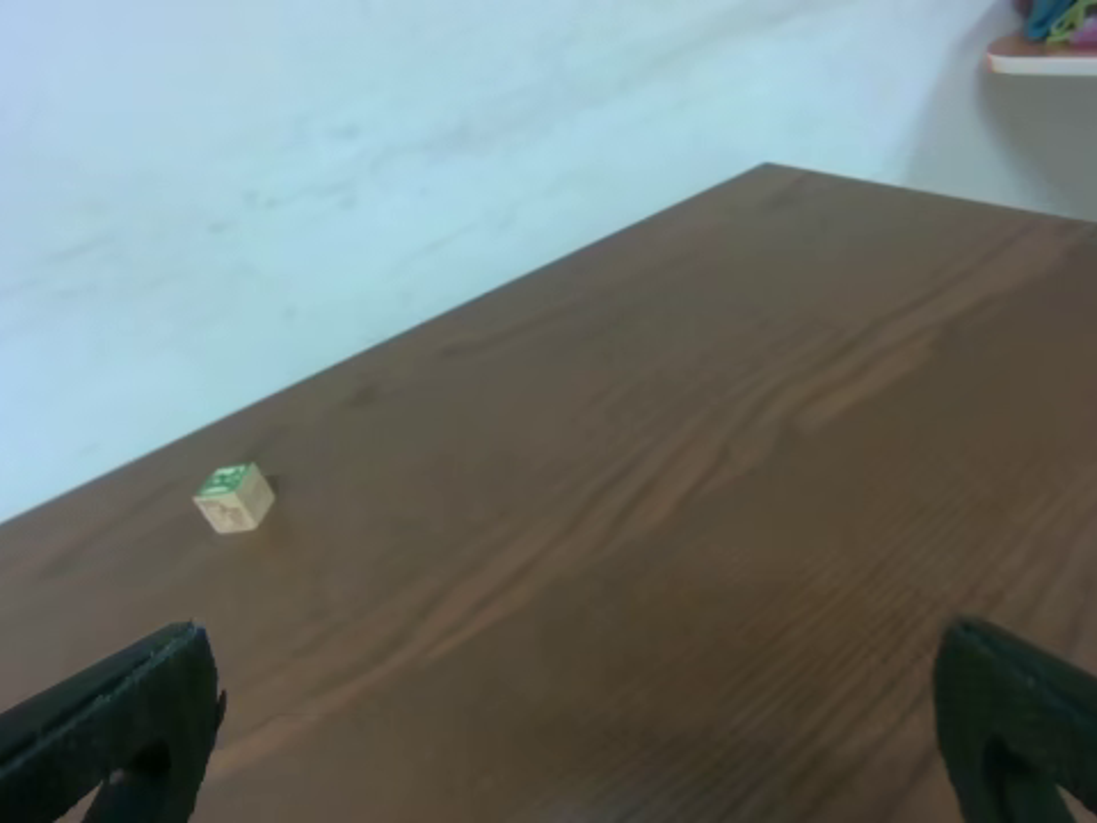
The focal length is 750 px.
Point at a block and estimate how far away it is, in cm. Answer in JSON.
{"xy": [234, 499], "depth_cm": 44.3}
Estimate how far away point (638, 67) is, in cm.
67.2
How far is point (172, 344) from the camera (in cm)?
59.0
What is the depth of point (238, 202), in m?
0.57
